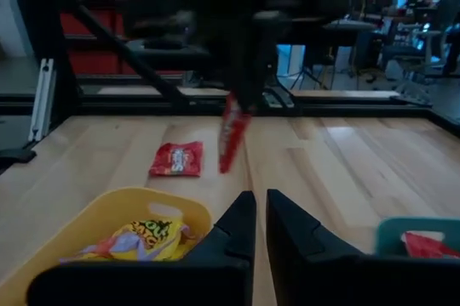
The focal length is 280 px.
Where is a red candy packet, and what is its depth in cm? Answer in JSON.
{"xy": [177, 160], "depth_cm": 39.4}
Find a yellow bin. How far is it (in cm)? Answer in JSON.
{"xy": [120, 207], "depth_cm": 24.5}
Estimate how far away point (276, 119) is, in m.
0.545
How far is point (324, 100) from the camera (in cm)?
59.2
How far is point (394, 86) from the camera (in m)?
3.427
